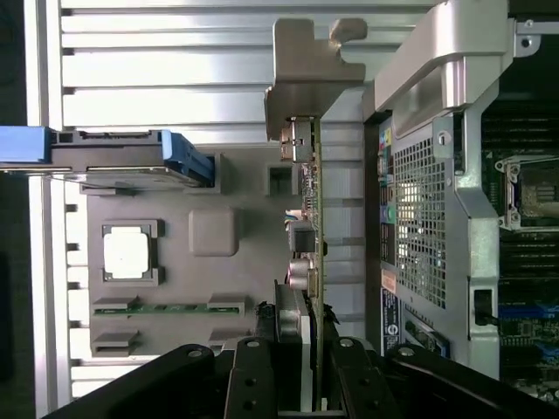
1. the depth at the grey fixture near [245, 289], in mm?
347
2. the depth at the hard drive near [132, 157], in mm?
196
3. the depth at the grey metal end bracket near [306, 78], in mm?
99
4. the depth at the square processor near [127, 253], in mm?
329
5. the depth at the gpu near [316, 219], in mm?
129
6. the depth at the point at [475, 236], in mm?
185
